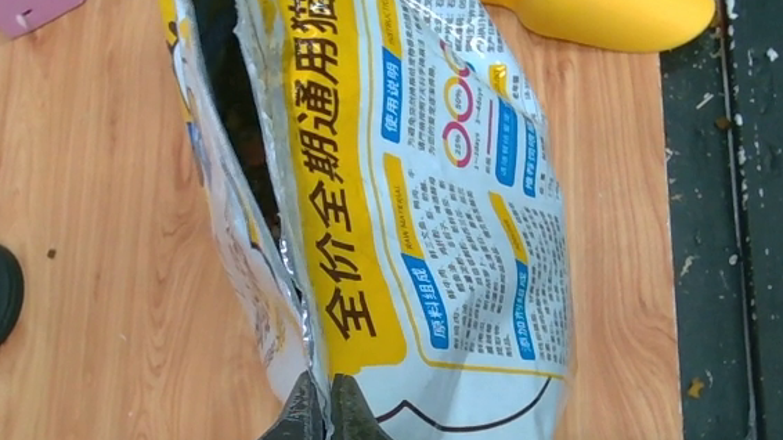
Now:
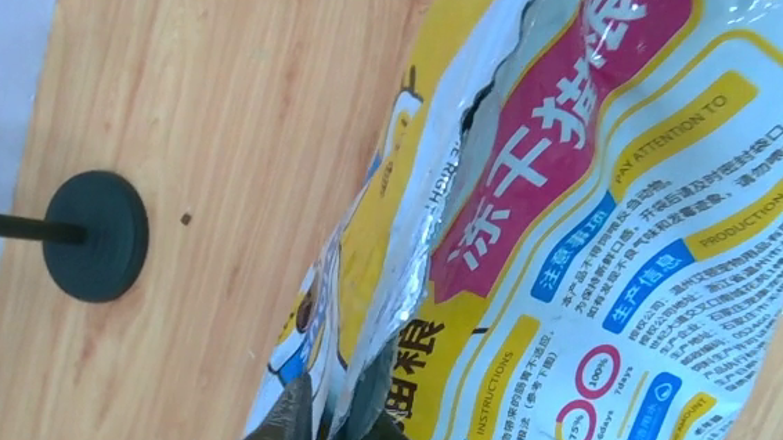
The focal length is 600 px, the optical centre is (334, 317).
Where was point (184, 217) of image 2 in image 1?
[50, 253]
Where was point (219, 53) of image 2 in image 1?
[57, 126]
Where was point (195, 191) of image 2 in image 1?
[56, 231]
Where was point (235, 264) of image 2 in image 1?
[97, 271]
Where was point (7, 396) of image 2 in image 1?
out of view
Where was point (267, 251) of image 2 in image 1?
[120, 250]
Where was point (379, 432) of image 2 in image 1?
on the gripper
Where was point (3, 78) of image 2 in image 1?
out of view
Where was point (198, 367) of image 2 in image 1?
[81, 369]
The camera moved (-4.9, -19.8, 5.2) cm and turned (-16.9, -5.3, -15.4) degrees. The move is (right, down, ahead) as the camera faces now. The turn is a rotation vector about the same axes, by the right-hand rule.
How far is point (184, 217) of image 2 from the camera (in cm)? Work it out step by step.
Match in image 1: (50, 253)
Lens distortion: small
Without the rotation = (50, 253) rotated by (16.9, 5.3, 15.4) degrees = (144, -2)
Shift in y = -2 − 217 = -219 px
Pixels from centre = -2 − 317 = -319 px
Depth = (focal length × move down − pixels from centre × move ahead) ÷ shift = (600 × (-19.8) − (-319) × 5.2) ÷ (-219) = (-11880 − (-1658.8)) ÷ (-219) = -10221.2 ÷ (-219) = 46.7 cm
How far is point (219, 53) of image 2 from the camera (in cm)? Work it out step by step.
Match in image 1: (57, 126)
Lens distortion: small
Without the rotation = (57, 126) rotated by (16.9, 5.3, 15.4) degrees = (174, -156)
Shift in y = -156 − 53 = -209 px
Pixels from centre = -156 − 317 = -473 px
Depth = (focal length × move down − pixels from centre × move ahead) ÷ shift = (600 × (-19.8) − (-473) × 5.2) ÷ (-209) = (-11880 − (-2459.6)) ÷ (-209) = -9420.4 ÷ (-209) = 45.1 cm
